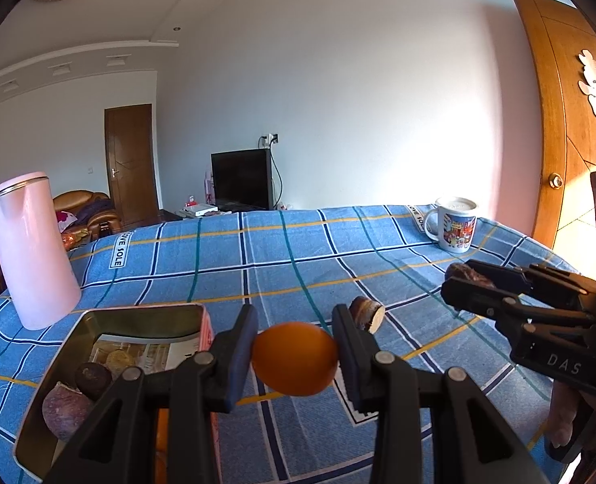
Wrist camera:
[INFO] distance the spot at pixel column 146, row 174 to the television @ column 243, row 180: 2950 mm
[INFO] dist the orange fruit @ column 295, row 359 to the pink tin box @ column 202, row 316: 134 mm
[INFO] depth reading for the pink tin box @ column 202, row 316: 197 mm
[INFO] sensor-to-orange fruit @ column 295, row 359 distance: 92 mm
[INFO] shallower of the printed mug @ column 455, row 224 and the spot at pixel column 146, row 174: the printed mug @ column 455, row 224
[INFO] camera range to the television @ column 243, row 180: 1809 mm
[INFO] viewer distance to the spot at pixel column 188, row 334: 224 mm
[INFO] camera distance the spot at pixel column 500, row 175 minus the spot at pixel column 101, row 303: 544 mm
